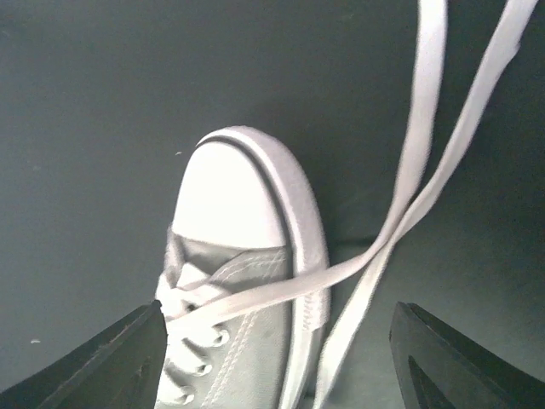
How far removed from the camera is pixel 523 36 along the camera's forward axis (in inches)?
4.91

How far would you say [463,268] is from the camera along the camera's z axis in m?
0.135

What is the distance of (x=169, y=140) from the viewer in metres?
0.244

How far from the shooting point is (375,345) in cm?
15.5

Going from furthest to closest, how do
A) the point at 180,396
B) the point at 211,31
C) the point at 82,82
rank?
1. the point at 82,82
2. the point at 211,31
3. the point at 180,396

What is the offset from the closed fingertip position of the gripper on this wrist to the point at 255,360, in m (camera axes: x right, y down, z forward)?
(-0.009, 0.037, 0.056)

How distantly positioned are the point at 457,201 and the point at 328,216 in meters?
0.059

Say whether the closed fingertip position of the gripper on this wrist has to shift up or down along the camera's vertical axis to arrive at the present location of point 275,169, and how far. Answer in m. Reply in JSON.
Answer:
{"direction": "up", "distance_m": 0.049}

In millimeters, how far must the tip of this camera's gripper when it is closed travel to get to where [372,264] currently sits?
74

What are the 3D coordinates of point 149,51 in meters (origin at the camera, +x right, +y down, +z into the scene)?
(-0.094, -0.121, 0.260)

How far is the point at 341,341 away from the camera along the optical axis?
16.3cm

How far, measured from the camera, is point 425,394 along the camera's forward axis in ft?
0.256

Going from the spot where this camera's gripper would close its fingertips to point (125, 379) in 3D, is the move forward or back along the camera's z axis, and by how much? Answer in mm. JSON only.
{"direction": "back", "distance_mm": 22}

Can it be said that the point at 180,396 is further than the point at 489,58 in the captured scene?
Yes

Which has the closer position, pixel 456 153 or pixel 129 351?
pixel 129 351

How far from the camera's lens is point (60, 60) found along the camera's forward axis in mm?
350

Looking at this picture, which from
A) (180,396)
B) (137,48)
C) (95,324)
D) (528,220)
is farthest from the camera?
(95,324)

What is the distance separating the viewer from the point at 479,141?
0.433 feet

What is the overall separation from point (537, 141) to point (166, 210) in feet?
0.705

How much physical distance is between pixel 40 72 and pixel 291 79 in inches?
13.79

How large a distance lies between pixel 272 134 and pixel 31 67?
0.373 metres

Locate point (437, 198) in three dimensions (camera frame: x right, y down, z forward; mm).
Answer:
(72, -3, 141)

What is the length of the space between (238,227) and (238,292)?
29 millimetres

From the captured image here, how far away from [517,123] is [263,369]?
14.6 cm

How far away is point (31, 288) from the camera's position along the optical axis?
0.389 m

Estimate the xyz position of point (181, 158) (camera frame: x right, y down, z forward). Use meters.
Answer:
(-0.062, -0.034, 0.236)

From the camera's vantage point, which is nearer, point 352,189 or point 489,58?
point 489,58
